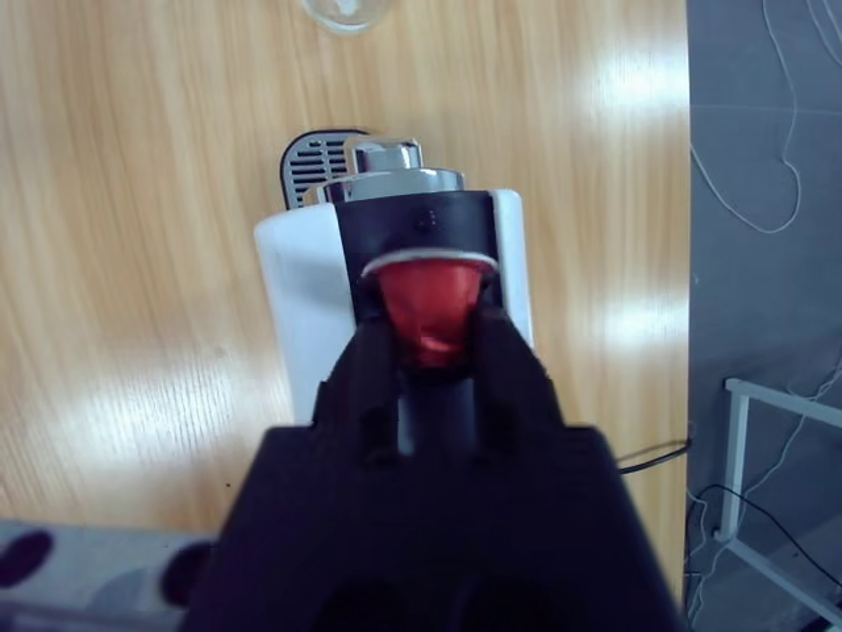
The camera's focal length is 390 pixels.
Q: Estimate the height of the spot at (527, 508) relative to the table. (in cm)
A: Its height is 29.2 centimetres.
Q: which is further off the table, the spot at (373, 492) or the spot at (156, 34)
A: It's the spot at (373, 492).
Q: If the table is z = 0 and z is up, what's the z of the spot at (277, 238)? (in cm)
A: It's 20.6 centimetres up.
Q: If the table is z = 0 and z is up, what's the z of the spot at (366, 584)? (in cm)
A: Its height is 29.5 centimetres.
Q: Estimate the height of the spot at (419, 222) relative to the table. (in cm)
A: It's 22.2 centimetres up.
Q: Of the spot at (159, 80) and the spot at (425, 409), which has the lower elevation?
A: It's the spot at (159, 80).
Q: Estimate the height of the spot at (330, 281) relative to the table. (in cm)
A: Its height is 21.3 centimetres.
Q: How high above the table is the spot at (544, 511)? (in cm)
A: Its height is 29.3 centimetres.
